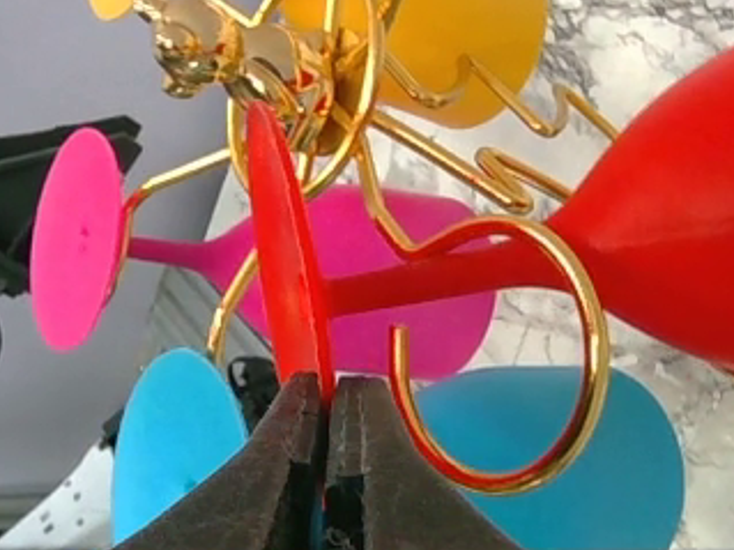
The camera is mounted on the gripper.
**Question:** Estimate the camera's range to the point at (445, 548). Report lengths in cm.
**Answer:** 7.8 cm

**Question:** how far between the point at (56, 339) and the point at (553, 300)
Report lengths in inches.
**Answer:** 12.3 in

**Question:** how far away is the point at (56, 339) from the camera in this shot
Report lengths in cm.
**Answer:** 31.2 cm

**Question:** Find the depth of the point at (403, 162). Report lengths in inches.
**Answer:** 25.7 in

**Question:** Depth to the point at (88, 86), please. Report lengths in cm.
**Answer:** 77.8 cm

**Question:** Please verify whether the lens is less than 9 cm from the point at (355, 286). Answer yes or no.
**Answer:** no

